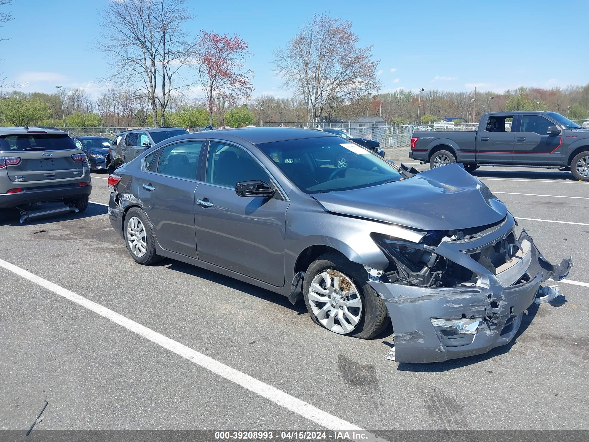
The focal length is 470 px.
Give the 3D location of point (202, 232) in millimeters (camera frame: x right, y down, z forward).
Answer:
(-985, 119, 5043)

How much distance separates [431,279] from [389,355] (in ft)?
2.06

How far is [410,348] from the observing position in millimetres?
3305

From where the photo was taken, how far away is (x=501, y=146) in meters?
14.5

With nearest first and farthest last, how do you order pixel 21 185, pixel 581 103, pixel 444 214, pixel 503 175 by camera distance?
1. pixel 444 214
2. pixel 21 185
3. pixel 503 175
4. pixel 581 103

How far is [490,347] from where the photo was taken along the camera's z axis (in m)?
3.34

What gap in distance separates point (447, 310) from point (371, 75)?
36186mm

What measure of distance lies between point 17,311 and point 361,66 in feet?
116

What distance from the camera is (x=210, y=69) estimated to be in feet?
97.0

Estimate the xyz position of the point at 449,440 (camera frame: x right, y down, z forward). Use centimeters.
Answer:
(89, 126, 269)

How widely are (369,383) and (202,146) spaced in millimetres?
3178

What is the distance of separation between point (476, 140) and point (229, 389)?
1373 centimetres

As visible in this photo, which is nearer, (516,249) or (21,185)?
(516,249)

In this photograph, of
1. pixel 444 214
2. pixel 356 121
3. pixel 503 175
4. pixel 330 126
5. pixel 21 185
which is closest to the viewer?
pixel 444 214

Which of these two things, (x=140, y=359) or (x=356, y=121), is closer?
(x=140, y=359)

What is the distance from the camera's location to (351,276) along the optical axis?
3758 mm

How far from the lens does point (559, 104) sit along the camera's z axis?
68938 millimetres

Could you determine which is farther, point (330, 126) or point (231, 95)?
point (330, 126)

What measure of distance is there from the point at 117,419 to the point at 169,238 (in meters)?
2.82

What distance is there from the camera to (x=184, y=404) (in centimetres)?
310

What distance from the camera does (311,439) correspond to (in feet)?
9.02

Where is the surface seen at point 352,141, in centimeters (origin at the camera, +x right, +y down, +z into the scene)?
(66, -92, 542)

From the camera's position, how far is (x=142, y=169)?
6.07m
